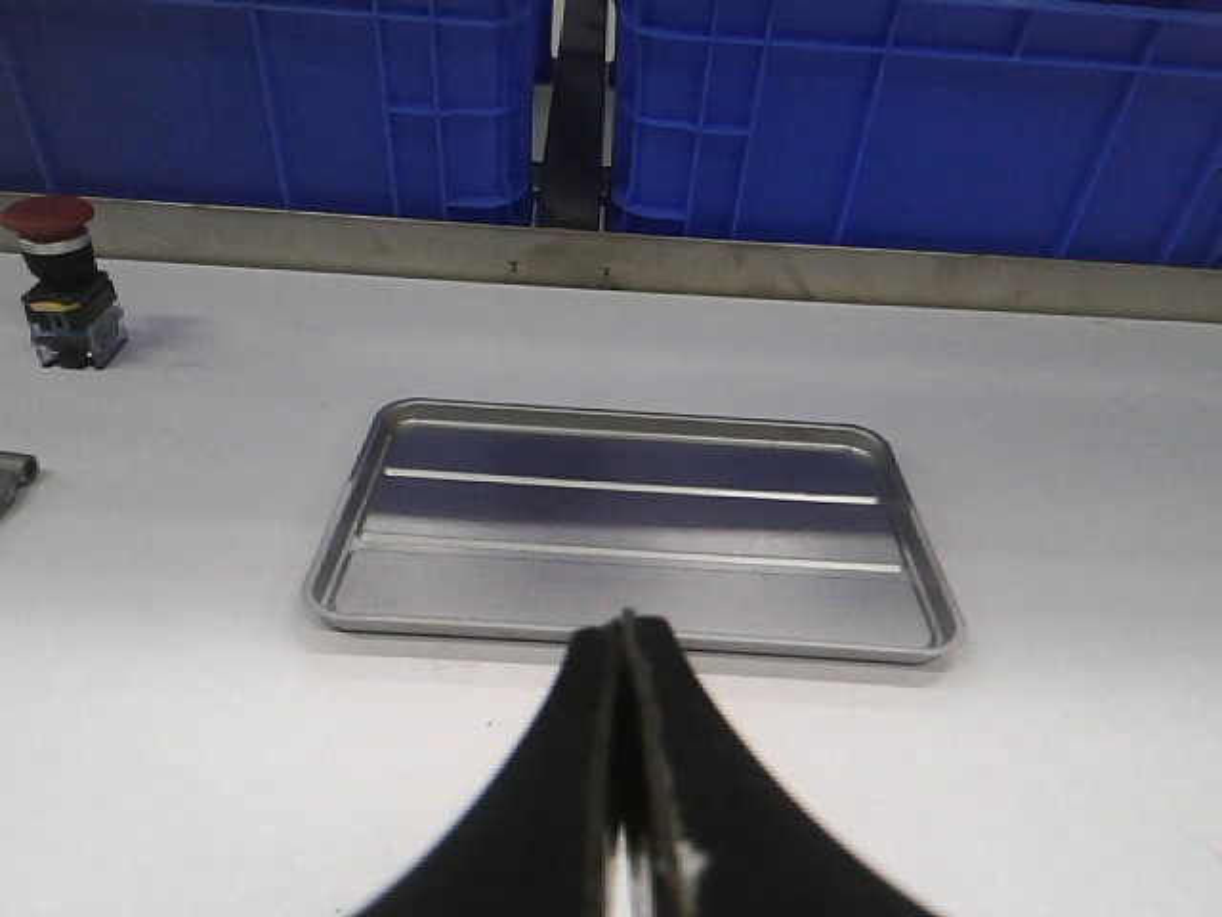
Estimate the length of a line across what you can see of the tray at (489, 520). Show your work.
Physical size ≈ 23.9 cm
Edges: (337, 512), (930, 547)
Size in the image = sqrt((930 - 337)^2 + (547 - 512)^2) = 594 px
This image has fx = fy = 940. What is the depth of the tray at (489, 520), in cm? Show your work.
Depth = focal length * physical size / size in the image = 940 * 23.9 / 594 = 37.8 cm
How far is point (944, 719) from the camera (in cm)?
31.8
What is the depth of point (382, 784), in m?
0.284
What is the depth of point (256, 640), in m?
0.329
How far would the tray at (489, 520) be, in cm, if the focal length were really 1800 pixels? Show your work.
Depth = focal length * physical size / size in the image = 1800 * 23.9 / 594 = 72.4 cm
